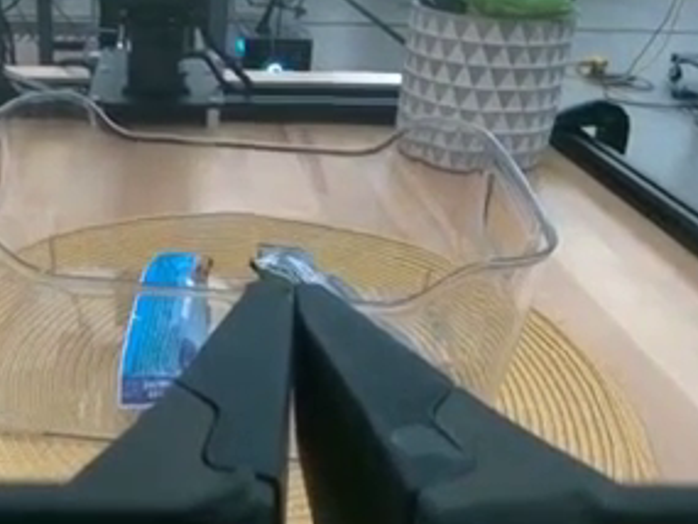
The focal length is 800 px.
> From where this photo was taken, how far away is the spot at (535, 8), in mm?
Roughly 617 millimetres from the viewpoint.
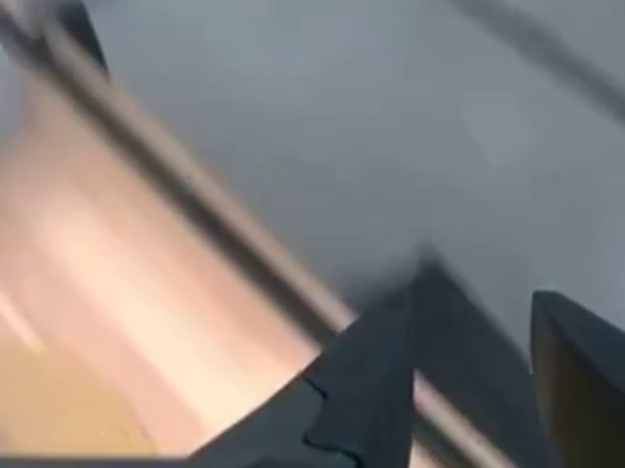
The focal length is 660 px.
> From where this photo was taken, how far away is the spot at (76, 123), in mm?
Roughly 648 millimetres from the viewpoint.
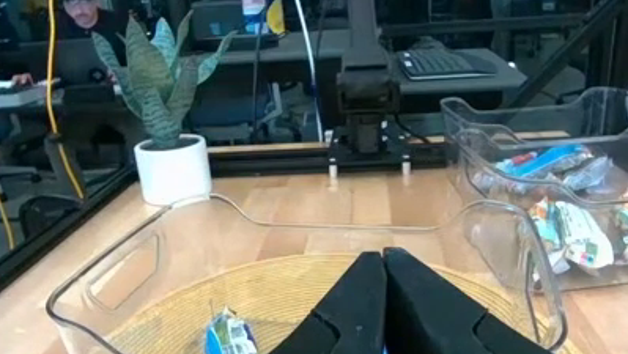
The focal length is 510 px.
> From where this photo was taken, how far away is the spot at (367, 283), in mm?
Roughly 86 millimetres from the viewpoint.
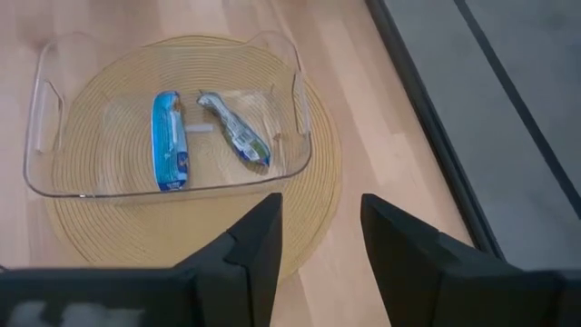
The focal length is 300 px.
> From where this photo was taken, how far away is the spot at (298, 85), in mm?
Roughly 430 millimetres from the viewpoint.
